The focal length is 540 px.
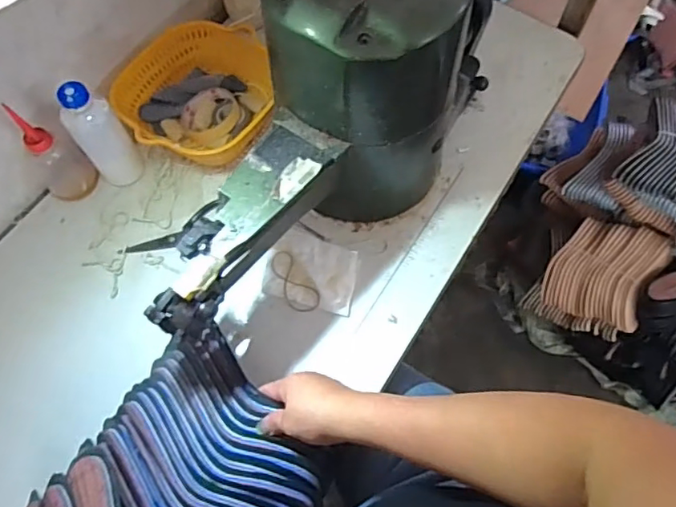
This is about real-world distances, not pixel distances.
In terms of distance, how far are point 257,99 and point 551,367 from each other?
105.7 cm

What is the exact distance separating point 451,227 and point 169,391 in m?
0.403

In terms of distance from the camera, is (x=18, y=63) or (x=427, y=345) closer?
(x=18, y=63)

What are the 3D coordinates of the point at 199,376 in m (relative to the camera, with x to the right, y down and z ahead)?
(-0.154, 0.136, 0.626)

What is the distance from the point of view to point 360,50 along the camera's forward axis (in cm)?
46.1

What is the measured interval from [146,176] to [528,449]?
1.986 ft

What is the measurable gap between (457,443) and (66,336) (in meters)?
0.515

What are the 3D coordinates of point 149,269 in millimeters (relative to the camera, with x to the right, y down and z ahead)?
(-246, 19, 726)

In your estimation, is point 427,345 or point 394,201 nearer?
point 394,201

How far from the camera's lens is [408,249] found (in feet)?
2.373

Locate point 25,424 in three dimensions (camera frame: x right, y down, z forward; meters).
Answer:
(-0.362, 0.196, 0.664)

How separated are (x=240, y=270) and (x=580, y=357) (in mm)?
1117

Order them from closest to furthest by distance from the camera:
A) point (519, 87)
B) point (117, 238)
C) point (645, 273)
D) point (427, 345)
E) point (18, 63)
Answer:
1. point (18, 63)
2. point (117, 238)
3. point (519, 87)
4. point (645, 273)
5. point (427, 345)

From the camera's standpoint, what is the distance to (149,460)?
1.917ft

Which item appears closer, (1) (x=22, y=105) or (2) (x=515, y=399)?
(2) (x=515, y=399)

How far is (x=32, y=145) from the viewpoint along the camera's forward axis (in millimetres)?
659

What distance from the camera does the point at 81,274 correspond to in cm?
72.2

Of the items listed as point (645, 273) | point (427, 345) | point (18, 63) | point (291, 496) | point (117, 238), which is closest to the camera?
point (291, 496)

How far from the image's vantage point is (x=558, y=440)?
35.8cm

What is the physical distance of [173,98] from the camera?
0.801 m

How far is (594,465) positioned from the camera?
33.3 centimetres

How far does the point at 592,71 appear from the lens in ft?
3.781

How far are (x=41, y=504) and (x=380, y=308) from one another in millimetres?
416
